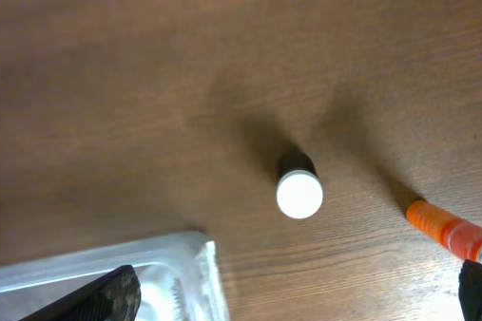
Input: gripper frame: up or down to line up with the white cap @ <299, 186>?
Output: Move down.
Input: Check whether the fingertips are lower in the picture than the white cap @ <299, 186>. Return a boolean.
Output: True.
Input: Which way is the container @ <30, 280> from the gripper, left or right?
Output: Left!
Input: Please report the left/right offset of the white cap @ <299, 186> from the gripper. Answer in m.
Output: Approximately 0.008 m right.
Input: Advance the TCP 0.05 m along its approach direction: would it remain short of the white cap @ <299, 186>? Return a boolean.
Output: True
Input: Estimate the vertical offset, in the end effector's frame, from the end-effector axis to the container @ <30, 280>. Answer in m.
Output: It's 0.097 m down.
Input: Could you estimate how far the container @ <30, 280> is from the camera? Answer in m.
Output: Looks like 0.226 m.
